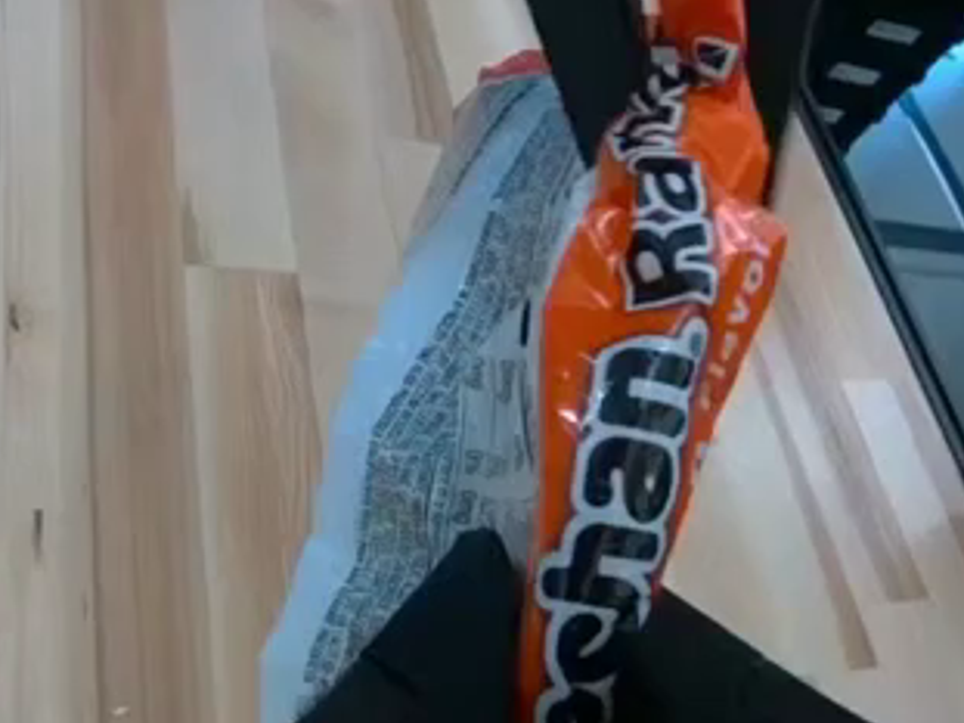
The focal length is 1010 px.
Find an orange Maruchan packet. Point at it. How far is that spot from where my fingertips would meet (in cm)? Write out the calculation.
Where the fingertips would meet: at (531, 582), depth ≈ 11.0 cm
Orange Maruchan packet: at (658, 293), depth ≈ 8.3 cm
Ahead = object depth - fingertip depth = 8.3 - 11.0 = -2.7 cm
Right of the fingertips ≈ 0.8 cm
Down from the fingertips ≈ -2.8 cm
Distance = √(ahead² + right² + down²) = √((-2.7)² + 0.8² + (-2.8)²) = 4.0 cm
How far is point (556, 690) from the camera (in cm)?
7.8
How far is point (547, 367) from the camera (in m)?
0.085
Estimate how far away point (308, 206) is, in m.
0.417
